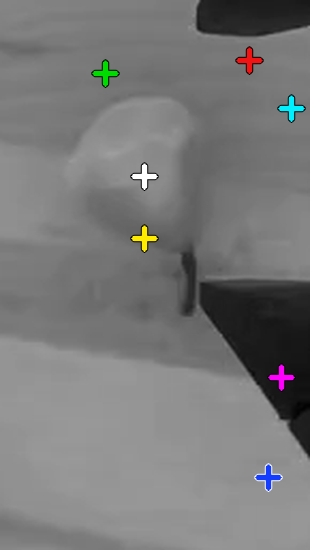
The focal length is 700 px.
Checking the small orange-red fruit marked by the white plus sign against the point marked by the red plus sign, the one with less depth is the small orange-red fruit marked by the white plus sign.
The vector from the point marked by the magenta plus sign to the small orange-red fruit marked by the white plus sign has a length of 7.7 cm.
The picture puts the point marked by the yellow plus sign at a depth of 15.6 cm.
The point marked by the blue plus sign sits 16.7 cm from the camera.
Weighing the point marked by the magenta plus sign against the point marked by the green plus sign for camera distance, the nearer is the point marked by the magenta plus sign.
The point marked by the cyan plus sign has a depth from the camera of 16.9 cm.
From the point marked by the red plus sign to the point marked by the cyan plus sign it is 1.6 cm.
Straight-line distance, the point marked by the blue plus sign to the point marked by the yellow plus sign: 6.3 cm.
